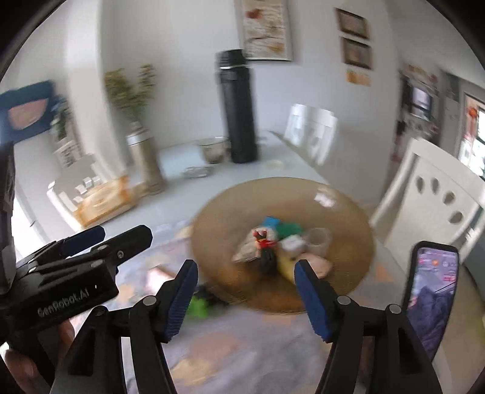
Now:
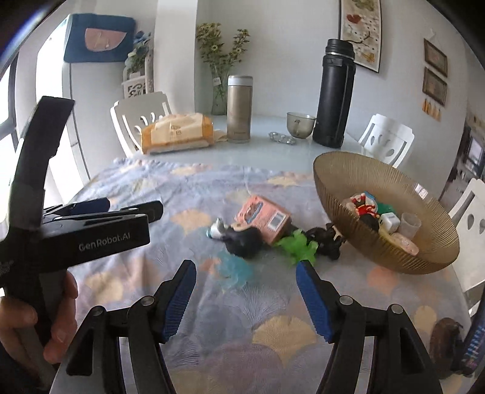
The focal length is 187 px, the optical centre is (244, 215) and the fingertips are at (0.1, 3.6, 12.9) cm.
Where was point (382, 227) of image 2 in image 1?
[282, 256]
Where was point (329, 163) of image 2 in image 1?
[225, 201]
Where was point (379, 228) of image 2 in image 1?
[278, 259]
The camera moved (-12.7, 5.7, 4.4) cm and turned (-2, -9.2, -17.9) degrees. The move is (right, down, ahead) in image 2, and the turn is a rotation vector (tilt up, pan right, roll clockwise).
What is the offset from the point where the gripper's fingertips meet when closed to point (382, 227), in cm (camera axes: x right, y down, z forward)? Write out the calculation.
Same point in image 1: (282, 256)
Lens distortion: too large to triangulate
Depth ~ 22.7 cm
Right of the camera ~ 20.8 cm
Down from the camera ~ 1.9 cm
From the fingertips = (right, down, depth) - fingertips = (20.8, 1.9, 22.7) - (0.1, 3.6, 12.9) = (20.7, -1.7, 9.8) cm
Would the fingertips close on that exact spot? no
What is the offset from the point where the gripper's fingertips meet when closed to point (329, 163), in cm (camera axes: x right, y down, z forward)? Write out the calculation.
Same point in image 1: (225, 201)
Lens distortion: too large to triangulate
Depth ~ 28.0 cm
Right of the camera ~ 14.2 cm
Down from the camera ~ -8.7 cm
From the fingertips = (right, down, depth) - fingertips = (14.2, -8.7, 28.0) - (0.1, 3.6, 12.9) = (14.1, -12.3, 15.1) cm
Would the fingertips close on that exact spot? no
